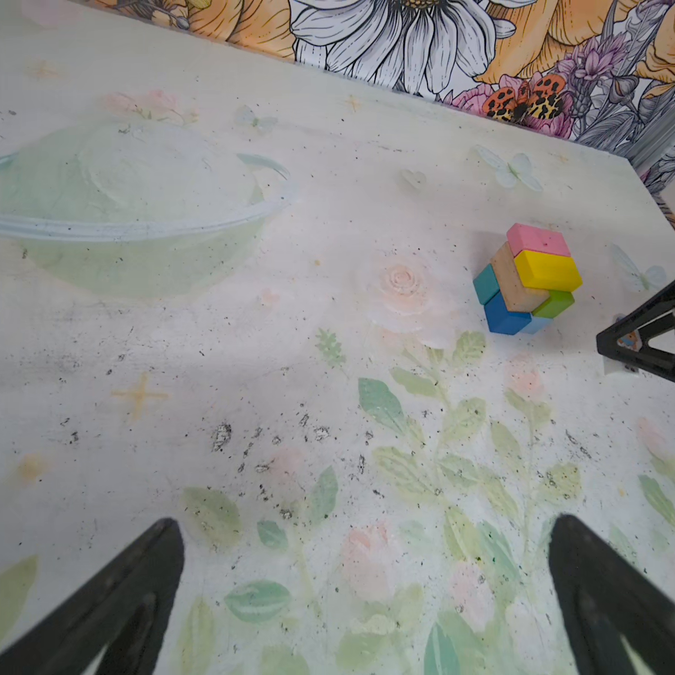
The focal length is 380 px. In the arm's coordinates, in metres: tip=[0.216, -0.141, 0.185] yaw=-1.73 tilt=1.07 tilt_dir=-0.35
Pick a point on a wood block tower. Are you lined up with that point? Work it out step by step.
Wood block tower: pixel (529, 280)
Where the gripper would land, going straight down: (270, 572)
Error right in the image ≈ 0.193 m
Error up in the image ≈ 0.209 m
Image right, in the arm's axes = (cos(yaw), sin(yaw)) = (cos(-1.73), sin(-1.73)) = (-0.159, -0.987)
Image up, in the arm's axes = (-sin(yaw), cos(yaw)) = (0.987, -0.159)
Move = error right × image right + error up × image up = 0.193 × (-0.159, -0.987) + 0.209 × (0.987, -0.159) = (0.176, -0.224) m
Goal = tip + move = (0.216, -0.141) + (0.176, -0.224) = (0.392, -0.365) m
Length of the move = √(0.176² + (-0.224)²) = 0.285 m
Lined up (within 0.02 m)? 0.285 ≥ 0.02, so no
